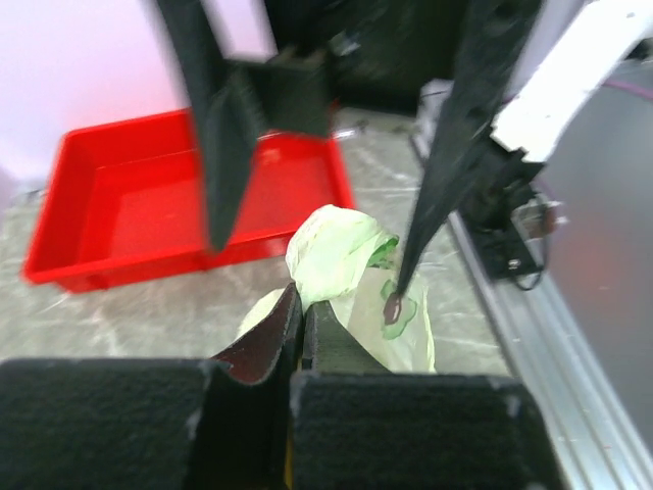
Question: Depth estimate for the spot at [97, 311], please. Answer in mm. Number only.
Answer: 552

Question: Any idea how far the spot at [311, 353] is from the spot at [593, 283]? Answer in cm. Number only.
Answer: 54.8

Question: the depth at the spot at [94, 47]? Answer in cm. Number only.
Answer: 56.3

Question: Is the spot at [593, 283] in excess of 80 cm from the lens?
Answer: no

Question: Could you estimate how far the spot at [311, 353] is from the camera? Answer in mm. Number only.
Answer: 87

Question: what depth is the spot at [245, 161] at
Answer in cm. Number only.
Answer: 20.3

